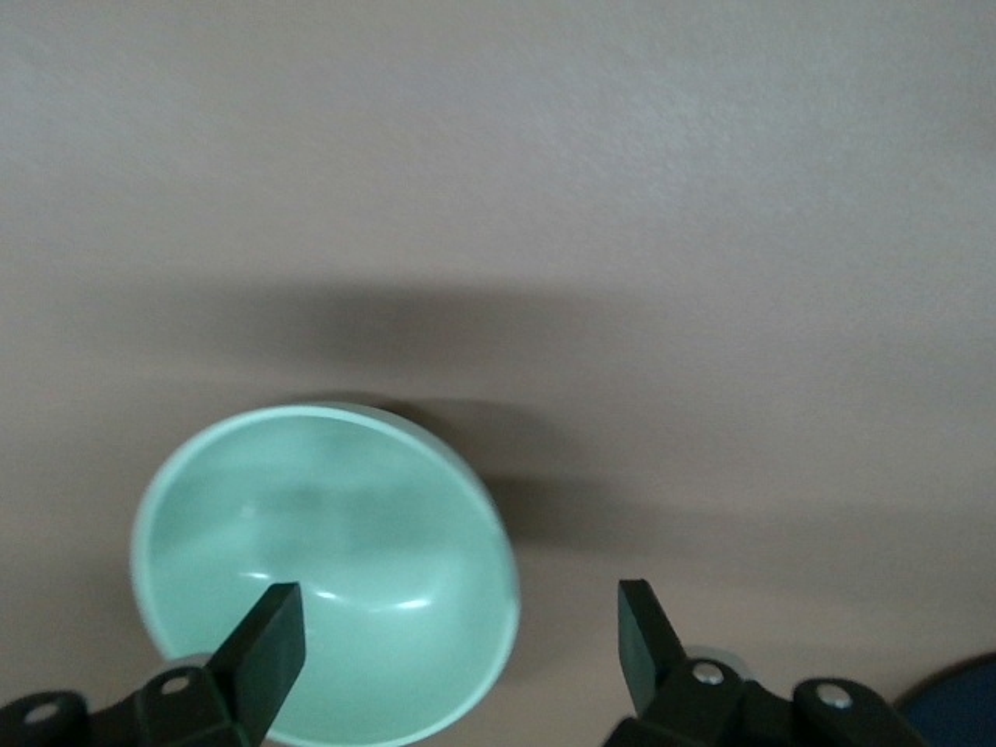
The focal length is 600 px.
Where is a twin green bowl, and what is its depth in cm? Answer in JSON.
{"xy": [344, 501], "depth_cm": 24.9}
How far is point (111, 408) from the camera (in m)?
0.25
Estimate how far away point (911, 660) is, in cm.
25.0
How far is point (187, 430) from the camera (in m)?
0.25
